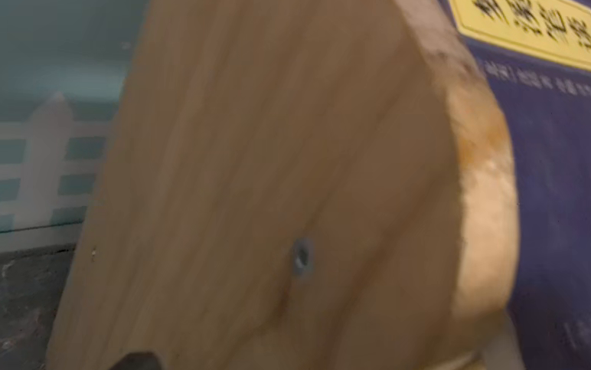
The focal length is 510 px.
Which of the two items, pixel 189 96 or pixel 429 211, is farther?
pixel 189 96

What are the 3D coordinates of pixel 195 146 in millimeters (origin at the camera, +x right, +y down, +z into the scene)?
(-33, -14, 194)

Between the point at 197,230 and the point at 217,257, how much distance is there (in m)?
0.019

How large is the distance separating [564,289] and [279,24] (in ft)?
0.301

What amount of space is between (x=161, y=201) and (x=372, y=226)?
0.464 feet

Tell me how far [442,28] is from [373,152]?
0.027 meters

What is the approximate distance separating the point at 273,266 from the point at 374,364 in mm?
44

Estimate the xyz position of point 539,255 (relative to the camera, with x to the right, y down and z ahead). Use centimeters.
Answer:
(4.9, 1.3, 9.8)

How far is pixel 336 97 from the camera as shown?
0.113 metres

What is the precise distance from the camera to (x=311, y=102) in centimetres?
12.3

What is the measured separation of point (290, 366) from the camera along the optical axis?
0.434 feet

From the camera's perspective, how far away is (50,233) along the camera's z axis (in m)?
0.593

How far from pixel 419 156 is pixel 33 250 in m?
0.556

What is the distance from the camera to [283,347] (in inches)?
5.32

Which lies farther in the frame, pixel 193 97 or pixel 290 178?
pixel 193 97

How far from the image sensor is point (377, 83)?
0.099 metres

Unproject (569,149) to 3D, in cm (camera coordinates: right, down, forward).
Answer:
(6.8, -0.8, 11.8)

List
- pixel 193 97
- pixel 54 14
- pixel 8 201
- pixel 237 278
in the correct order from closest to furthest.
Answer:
1. pixel 237 278
2. pixel 193 97
3. pixel 54 14
4. pixel 8 201

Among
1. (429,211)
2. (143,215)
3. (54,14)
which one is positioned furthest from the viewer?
(54,14)

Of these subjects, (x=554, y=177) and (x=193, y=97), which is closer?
(x=554, y=177)

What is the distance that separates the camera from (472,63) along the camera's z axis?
0.092 metres

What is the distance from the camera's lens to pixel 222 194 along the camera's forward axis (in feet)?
0.558

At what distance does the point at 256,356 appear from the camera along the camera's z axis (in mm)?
149
